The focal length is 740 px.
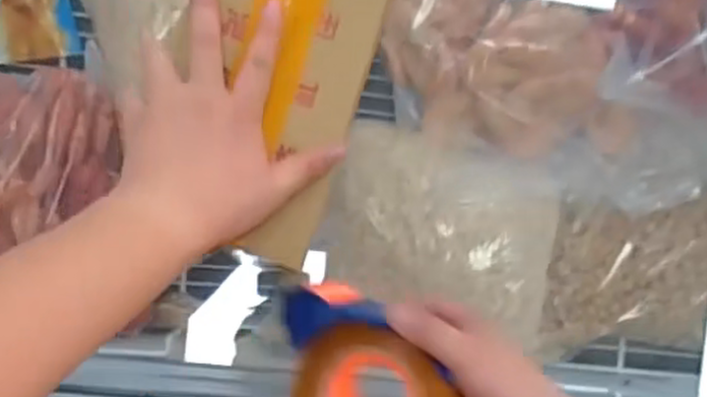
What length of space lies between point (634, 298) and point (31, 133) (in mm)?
686

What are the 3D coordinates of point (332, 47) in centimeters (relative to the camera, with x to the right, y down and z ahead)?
(-1.3, -10.2, 54.4)

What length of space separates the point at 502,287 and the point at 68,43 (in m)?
0.57

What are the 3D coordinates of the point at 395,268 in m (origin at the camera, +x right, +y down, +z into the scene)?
(0.046, 0.076, 0.786)

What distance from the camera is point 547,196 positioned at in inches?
33.65

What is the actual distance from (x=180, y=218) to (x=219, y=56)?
0.443 feet

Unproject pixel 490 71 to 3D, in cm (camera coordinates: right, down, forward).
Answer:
(15.0, -13.2, 82.4)

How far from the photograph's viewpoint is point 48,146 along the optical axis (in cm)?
78.1

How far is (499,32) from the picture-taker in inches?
32.85

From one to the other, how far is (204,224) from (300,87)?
0.14m

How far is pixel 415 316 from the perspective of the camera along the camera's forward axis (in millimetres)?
493

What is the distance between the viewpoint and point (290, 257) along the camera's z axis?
0.54 metres

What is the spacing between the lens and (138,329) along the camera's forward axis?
34.14 inches

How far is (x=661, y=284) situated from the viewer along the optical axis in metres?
0.87

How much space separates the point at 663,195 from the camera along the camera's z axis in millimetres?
862

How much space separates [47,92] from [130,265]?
1.502 feet

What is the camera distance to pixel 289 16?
54.3 cm
